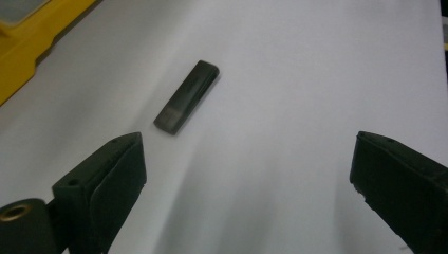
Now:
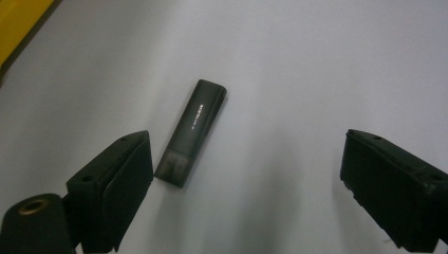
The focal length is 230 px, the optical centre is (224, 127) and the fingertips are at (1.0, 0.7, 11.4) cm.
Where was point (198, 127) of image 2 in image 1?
[192, 92]
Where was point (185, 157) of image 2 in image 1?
[180, 111]
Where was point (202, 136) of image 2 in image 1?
[194, 100]
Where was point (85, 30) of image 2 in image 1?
[116, 21]
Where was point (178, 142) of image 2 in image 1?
[175, 101]
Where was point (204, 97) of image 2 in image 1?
[200, 72]
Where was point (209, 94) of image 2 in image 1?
[205, 71]
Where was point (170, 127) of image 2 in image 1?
[171, 92]
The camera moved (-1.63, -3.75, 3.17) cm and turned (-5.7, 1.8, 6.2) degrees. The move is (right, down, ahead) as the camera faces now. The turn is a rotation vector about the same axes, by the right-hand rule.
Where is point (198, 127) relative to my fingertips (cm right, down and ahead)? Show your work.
Match in image 1: (192, 92)
Lens distortion: small
Without the rotation = (192, 92) rotated by (5.7, -1.8, -6.2) degrees = (179, 72)
Disparity in y = 72 - 127 = -55 px
Pixels from centre = 72 - 127 = -55 px
Depth = (focal length × move down - pixels from centre × move ahead) / disparity = (230 × (-3.75) - (-55) × 3.17) / (-55) = (-862.5 - (-174.35)) / (-55) = -688.15 / (-55) = 12.5 cm
Right of the camera = (x - centre x) × depth / focal length = (198 - 224) × 12.5 / 230 = -1.4 cm
Down from the camera = (y - centre y) × depth / focal length = (127 - 127) × 12.5 / 230 = 0.0 cm
From the fingertips = (right, down, depth) - fingertips = (-1.4, 0.0, 12.5) - (1.0, 0.7, 11.4) = (-2.4, -0.7, 1.1) cm
Would closing now pinch that exact spot? maybe
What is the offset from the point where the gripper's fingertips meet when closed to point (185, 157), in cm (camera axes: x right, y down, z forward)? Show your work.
Match in image 1: (180, 111)
Lens distortion: small
Without the rotation = (180, 111) rotated by (5.7, -1.8, -6.2) degrees = (169, 93)
Disparity in y = 93 - 157 = -64 px
Pixels from centre = 93 - 127 = -34 px
Depth = (focal length × move down - pixels from centre × move ahead) / disparity = (230 × (-3.75) - (-34) × 3.17) / (-64) = (-862.5 - (-107.78)) / (-64) = -754.72 / (-64) = 11.8 cm
Right of the camera = (x - centre x) × depth / focal length = (185 - 224) × 11.8 / 230 = -2.0 cm
Down from the camera = (y - centre y) × depth / focal length = (157 - 127) × 11.8 / 230 = 1.5 cm
From the fingertips = (right, down, depth) - fingertips = (-2.0, 1.5, 11.8) - (1.0, 0.7, 11.4) = (-3.0, 0.8, 0.4) cm
Would closing now pinch that exact spot? maybe
